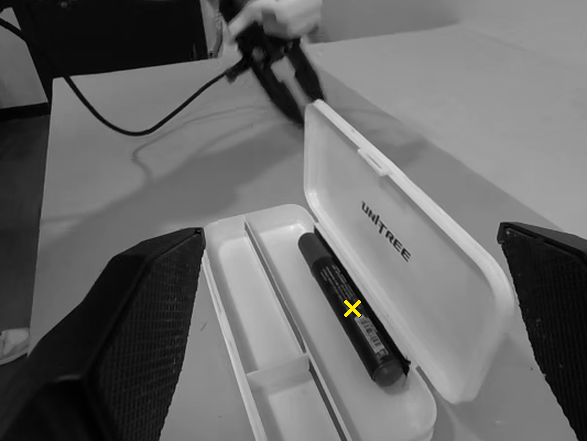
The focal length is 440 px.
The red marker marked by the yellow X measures 2.0 centimeters across.
